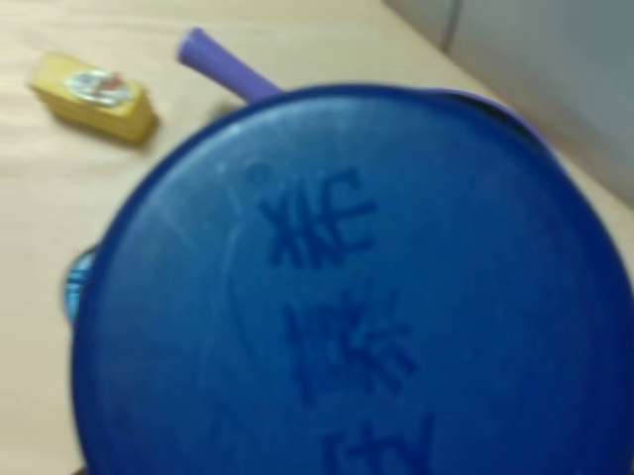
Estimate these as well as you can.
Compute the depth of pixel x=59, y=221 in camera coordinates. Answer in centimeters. Approximately 35.8 cm.
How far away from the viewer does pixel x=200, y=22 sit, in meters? Approximately 0.410 m.
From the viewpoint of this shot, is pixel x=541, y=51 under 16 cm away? No.
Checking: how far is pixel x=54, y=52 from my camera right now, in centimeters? Approximately 40.0 cm.
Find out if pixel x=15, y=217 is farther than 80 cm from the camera No.
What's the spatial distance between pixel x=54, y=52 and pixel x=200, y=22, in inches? Approximately 3.8 in.
